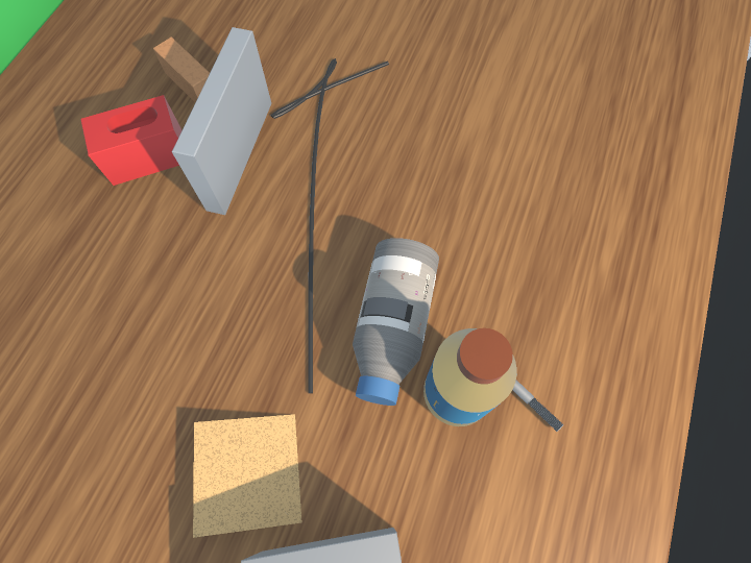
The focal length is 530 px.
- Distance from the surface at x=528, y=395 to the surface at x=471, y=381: 109 mm
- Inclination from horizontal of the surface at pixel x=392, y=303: 4 deg
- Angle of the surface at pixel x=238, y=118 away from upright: 0 deg
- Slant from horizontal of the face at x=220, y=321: 0 deg
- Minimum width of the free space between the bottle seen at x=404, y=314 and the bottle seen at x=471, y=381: 10 mm
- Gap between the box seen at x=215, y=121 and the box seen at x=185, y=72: 32 mm
